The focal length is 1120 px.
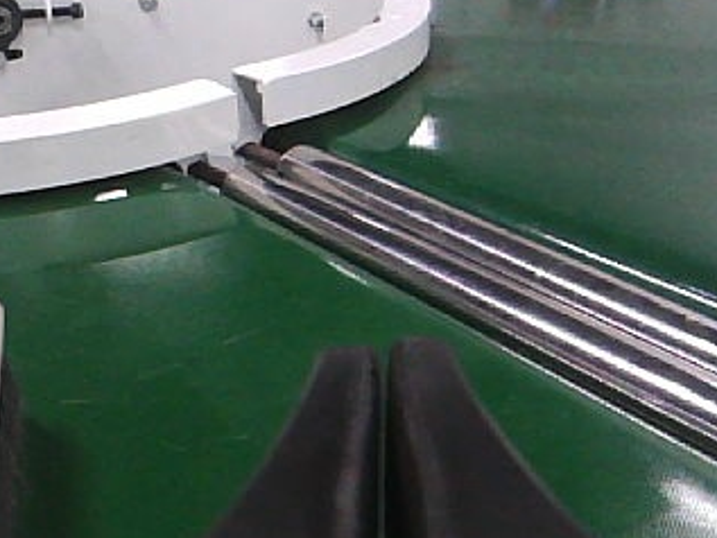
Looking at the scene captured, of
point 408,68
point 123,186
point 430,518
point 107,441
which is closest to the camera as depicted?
point 430,518

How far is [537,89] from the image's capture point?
81.2cm

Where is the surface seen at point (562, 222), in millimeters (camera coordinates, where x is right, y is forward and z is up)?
(110, 604, 25)

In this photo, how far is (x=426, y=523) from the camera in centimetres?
9.1

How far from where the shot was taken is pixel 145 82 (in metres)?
1.16

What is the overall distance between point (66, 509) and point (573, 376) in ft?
0.67

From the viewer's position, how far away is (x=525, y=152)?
69.6 cm

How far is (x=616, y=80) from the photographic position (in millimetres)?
827

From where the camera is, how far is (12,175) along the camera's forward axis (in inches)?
24.34

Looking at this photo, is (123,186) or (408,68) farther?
(408,68)

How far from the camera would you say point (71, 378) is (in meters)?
0.47

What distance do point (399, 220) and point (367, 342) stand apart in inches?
5.08

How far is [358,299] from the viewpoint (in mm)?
524

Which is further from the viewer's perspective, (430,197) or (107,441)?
(430,197)

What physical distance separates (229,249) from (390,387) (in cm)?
46.4

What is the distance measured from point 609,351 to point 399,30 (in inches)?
15.63

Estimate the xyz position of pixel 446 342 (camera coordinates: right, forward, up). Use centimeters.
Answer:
(3.8, 49.0, -3.2)

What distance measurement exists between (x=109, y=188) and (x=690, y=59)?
18.94 inches

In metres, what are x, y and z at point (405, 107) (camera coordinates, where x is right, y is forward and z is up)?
(0.034, 0.781, 0.114)

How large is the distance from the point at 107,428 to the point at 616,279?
25.0cm

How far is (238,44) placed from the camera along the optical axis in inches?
44.10

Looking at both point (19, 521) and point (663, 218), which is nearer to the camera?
point (19, 521)

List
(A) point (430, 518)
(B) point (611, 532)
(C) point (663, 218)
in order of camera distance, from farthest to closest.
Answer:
(C) point (663, 218)
(B) point (611, 532)
(A) point (430, 518)
